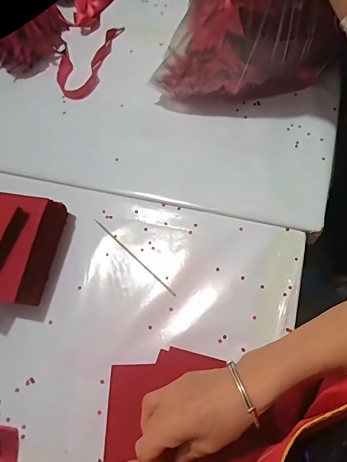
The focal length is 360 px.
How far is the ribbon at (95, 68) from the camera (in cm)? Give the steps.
Opposite edges: (112, 28), (76, 100)
True size: about 14.0 cm
Size in the image = sqrt((112 - 76)^2 + (100 - 28)^2) = 80 px
Depth = focal length * true size / size in the image = 360 * 14.0 / 80 = 63.0 cm
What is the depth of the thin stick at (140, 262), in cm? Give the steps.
Opposite edges: (94, 219), (175, 296)
True size: about 15.8 cm
Size in the image = sqrt((175 - 94)^2 + (296 - 219)^2) = 112 px
Depth = focal length * true size / size in the image = 360 * 15.8 / 112 = 50.8 cm
